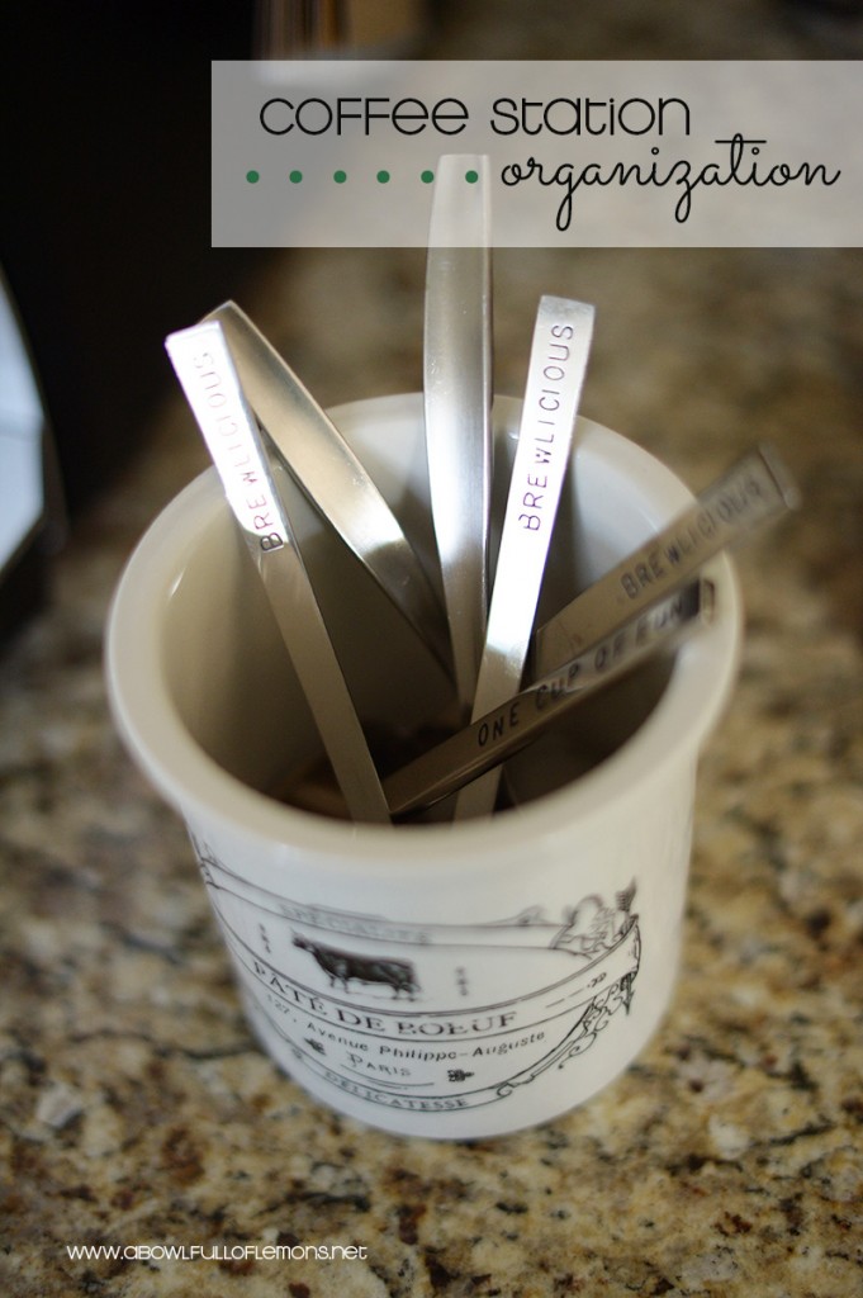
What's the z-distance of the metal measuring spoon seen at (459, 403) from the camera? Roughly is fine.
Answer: roughly 0.32 metres
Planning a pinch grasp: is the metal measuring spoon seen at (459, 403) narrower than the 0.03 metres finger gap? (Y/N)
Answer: Y
